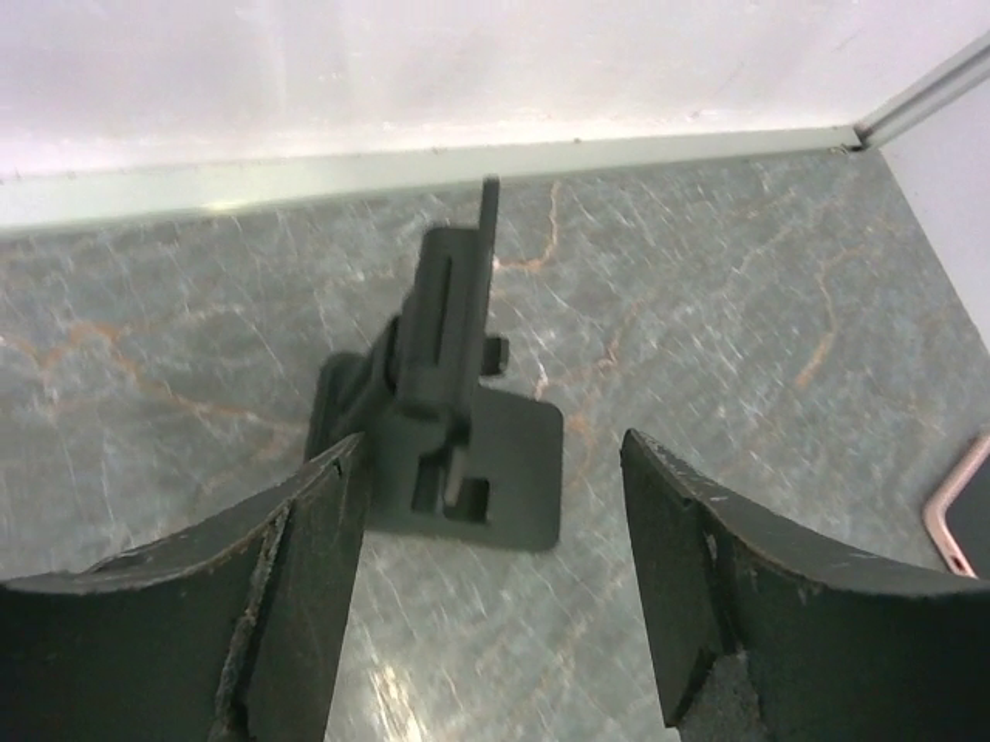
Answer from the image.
what's the forward distance to the phone at (956, 510) from the fingertips along the gripper's axis
(in centimetres) Leave out the unit.
Answer: 11.5
Is the folding stand at (455, 475) less than 2 cm away from the gripper tips or not?
Answer: Nope.
What side-to-side motion aligns the claw with the phone at (956, 510)? (in centimetres) Leave out the unit. Use signs: + is left.
Answer: -32.4
